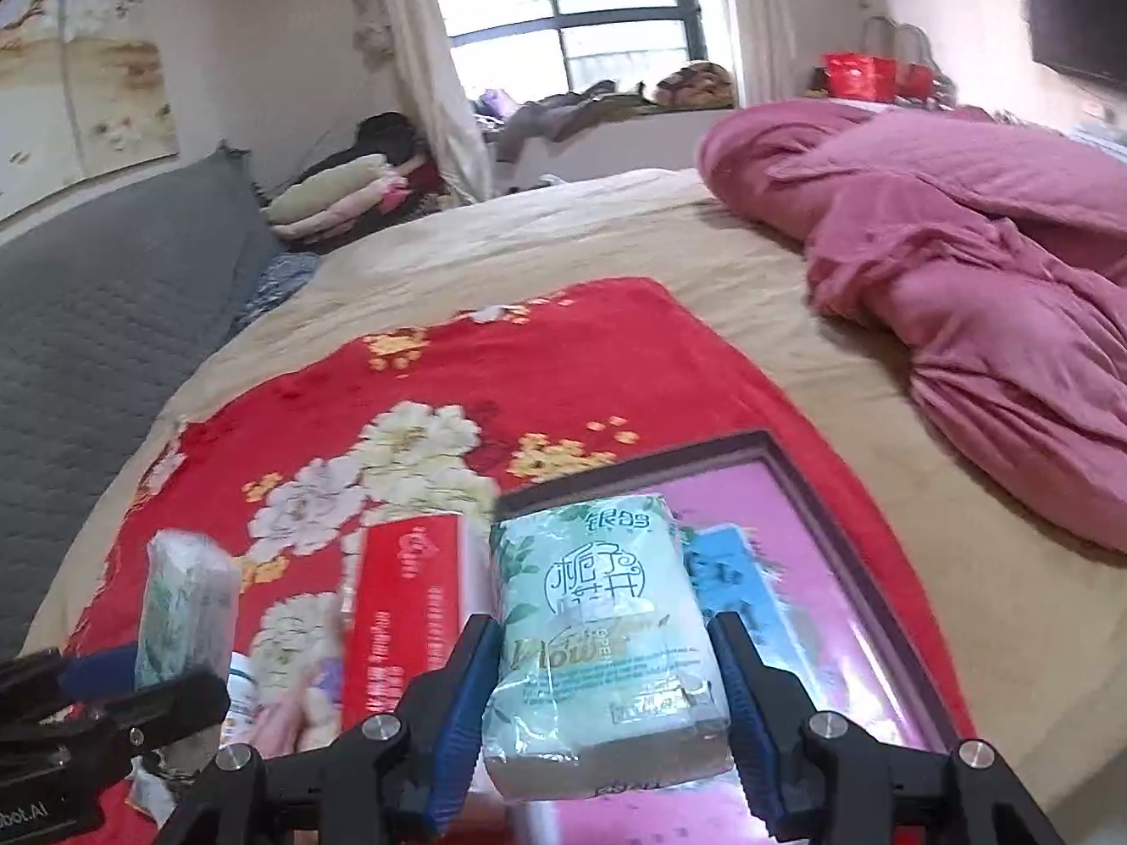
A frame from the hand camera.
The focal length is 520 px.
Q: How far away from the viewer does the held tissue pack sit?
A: 10.5 cm
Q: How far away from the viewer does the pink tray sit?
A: 32.4 cm
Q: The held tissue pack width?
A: 4.5 cm
